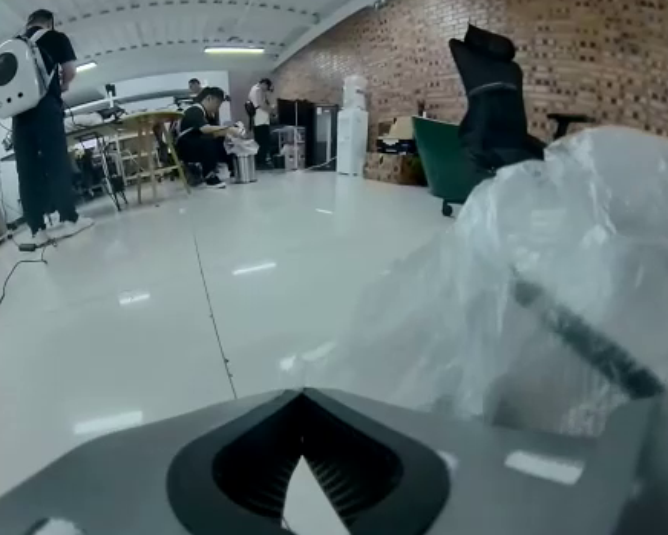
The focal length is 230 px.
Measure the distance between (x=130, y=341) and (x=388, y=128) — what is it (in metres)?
2.76

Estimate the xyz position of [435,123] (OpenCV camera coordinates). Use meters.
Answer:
(0.794, -1.094, 1.580)

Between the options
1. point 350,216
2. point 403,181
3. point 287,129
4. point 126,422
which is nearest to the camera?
point 126,422

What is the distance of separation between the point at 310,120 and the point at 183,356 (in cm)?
411.5

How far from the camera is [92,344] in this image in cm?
31.3

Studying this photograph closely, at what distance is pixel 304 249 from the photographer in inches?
29.96

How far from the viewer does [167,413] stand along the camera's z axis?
0.789 feet

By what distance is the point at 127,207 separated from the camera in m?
1.52

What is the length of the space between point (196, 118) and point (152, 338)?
8.072ft

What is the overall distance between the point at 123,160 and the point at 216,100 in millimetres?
3120

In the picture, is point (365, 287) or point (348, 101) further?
point (348, 101)

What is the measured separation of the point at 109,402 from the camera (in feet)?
0.74

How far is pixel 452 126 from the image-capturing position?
151.1 cm

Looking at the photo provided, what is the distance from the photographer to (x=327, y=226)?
3.241 ft

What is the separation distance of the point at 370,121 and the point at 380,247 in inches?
112.56

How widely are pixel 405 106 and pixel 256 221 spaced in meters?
2.47

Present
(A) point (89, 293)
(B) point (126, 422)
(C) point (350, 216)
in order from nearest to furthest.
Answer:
(B) point (126, 422) < (A) point (89, 293) < (C) point (350, 216)

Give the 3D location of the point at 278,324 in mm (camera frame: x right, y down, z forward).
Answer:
(-108, 111, 433)

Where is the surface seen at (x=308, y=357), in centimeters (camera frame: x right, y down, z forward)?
(-4.0, 15.0, 36.5)

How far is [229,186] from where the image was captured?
2.14 m

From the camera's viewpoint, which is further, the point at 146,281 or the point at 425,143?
the point at 425,143

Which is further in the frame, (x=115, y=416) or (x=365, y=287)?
(x=365, y=287)

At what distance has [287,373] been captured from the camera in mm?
332
